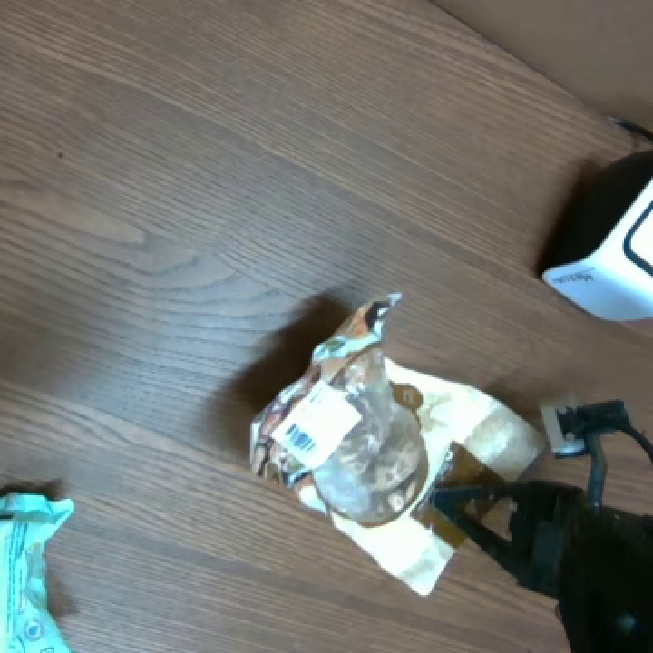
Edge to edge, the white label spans 0.045 meters.
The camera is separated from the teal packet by 0.340 meters.
